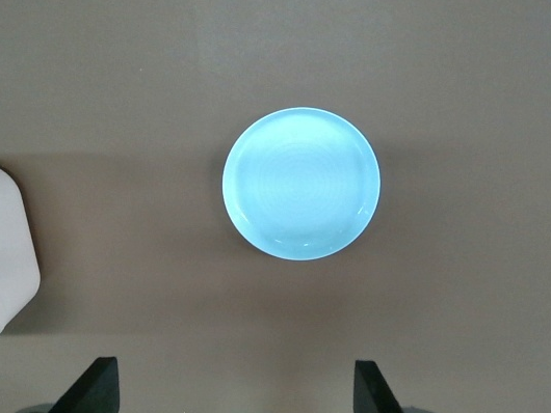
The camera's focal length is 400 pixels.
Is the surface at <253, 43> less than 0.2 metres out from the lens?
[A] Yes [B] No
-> B
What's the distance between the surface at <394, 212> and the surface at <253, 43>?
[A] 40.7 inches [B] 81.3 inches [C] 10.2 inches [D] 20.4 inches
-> C
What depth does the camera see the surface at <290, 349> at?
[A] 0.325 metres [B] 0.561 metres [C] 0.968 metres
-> B
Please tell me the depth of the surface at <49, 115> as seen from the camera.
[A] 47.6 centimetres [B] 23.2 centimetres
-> A
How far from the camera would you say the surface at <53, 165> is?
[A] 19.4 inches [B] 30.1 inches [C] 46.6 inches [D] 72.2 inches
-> A
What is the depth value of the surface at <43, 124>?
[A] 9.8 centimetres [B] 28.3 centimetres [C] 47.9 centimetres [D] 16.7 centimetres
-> C
